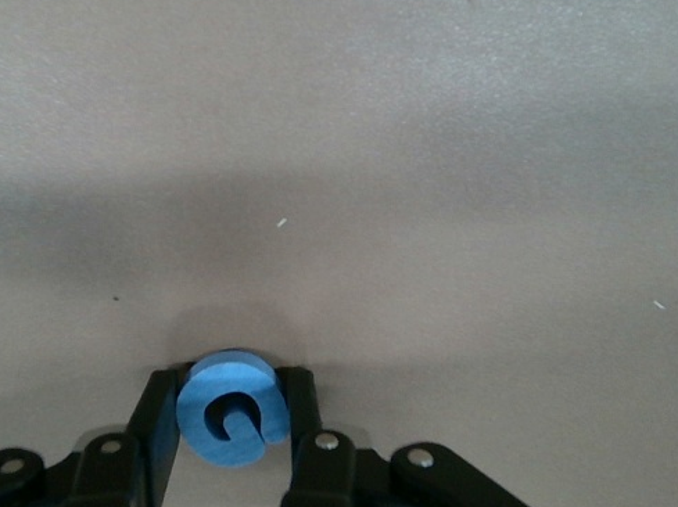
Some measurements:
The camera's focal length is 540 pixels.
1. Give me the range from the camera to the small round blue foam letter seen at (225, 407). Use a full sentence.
The small round blue foam letter seen at (225, 407) lies at roughly 15.1 cm from the camera.
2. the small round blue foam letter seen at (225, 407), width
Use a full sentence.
The small round blue foam letter seen at (225, 407) has a width of 3.0 cm.
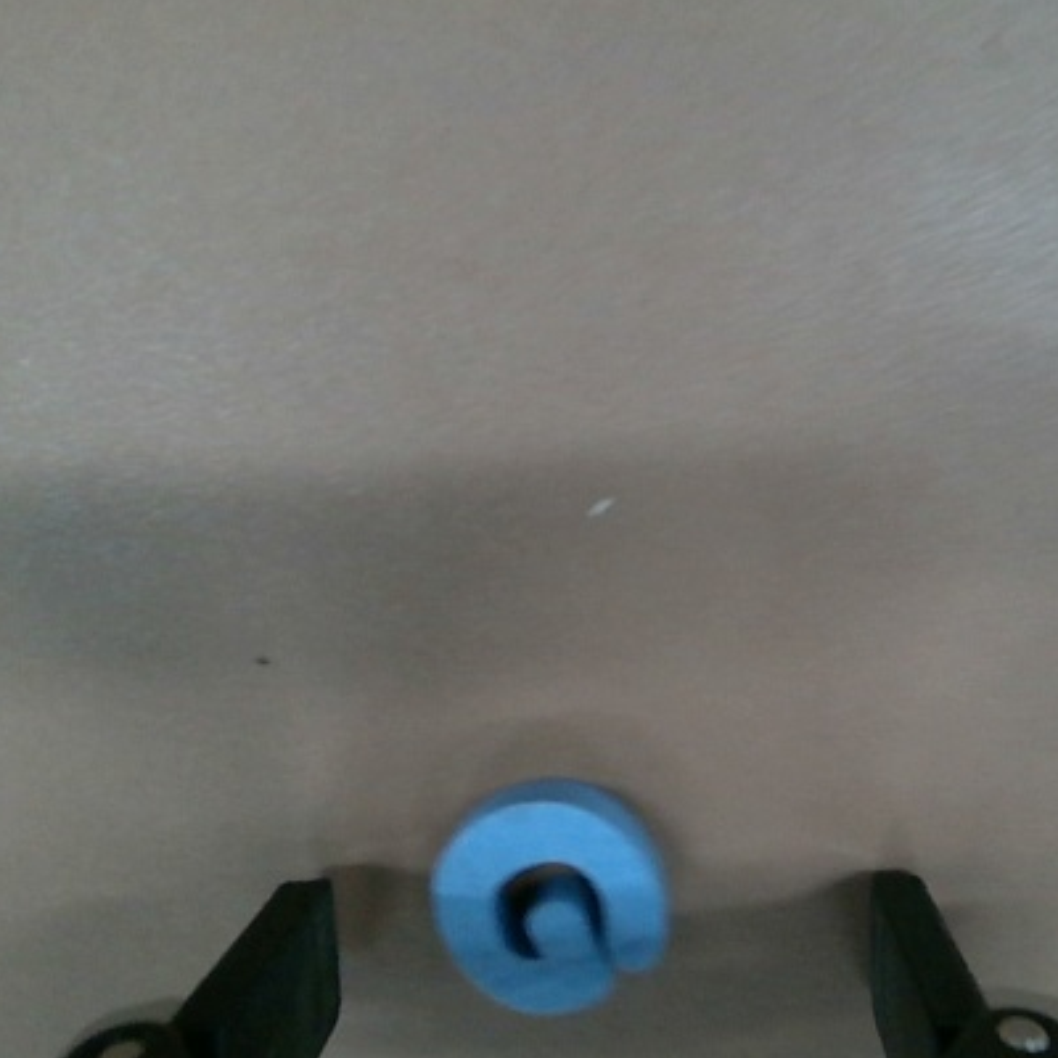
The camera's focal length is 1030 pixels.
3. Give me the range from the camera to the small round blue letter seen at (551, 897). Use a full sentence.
The small round blue letter seen at (551, 897) lies at roughly 14.3 cm from the camera.
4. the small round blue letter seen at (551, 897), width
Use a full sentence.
The small round blue letter seen at (551, 897) has a width of 3.3 cm.
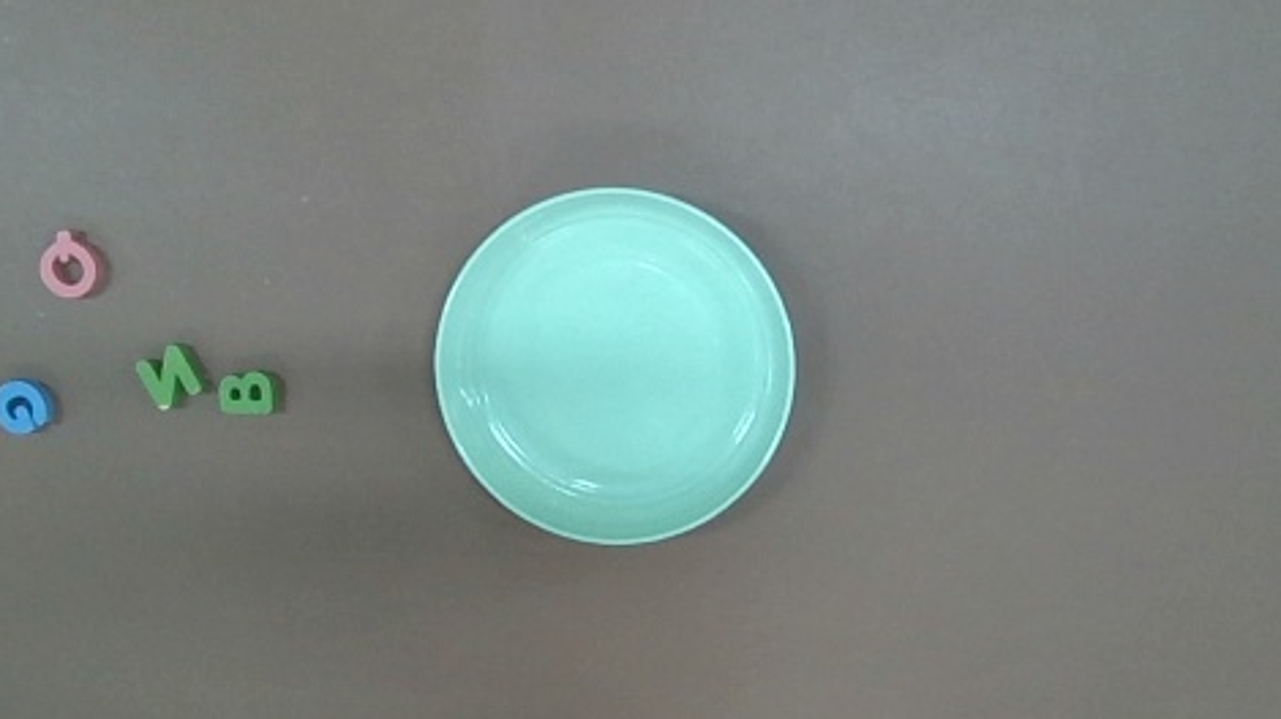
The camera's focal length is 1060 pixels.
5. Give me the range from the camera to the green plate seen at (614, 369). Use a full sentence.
The green plate seen at (614, 369) lies at roughly 60.2 cm from the camera.
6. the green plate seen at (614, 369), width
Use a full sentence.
The green plate seen at (614, 369) has a width of 19.9 cm.
